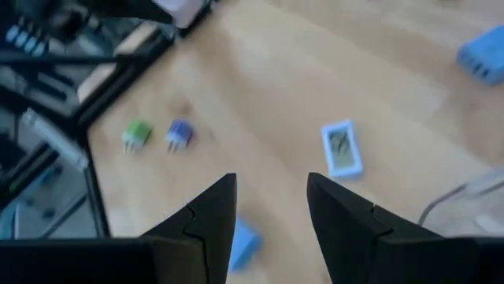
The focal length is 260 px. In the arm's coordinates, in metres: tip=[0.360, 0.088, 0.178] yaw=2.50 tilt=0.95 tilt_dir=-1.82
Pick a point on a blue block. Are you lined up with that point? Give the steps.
Blue block: pixel (480, 56)
Spot straight below the gripper: (349, 237)
Error right in the image ≈ 0.154 m
Error up in the image ≈ 0.155 m
Image right, in the arm's axes = (cos(yaw), sin(yaw)) = (cos(2.50), sin(2.50)) = (-0.801, 0.598)
Image up, in the arm's axes = (-sin(yaw), cos(yaw)) = (-0.598, -0.801)
Move = error right * image right + error up * image up = 0.154 * (-0.801, 0.598) + 0.155 * (-0.598, -0.801) = (-0.216, -0.032) m
Goal = tip + move = (0.360, 0.088) + (-0.216, -0.032) = (0.144, 0.056) m
Length of the move = sqrt((-0.216)^2 + (-0.032)^2) = 0.218 m
Lined up (within 0.02 m)? 0.218 >= 0.02, so no
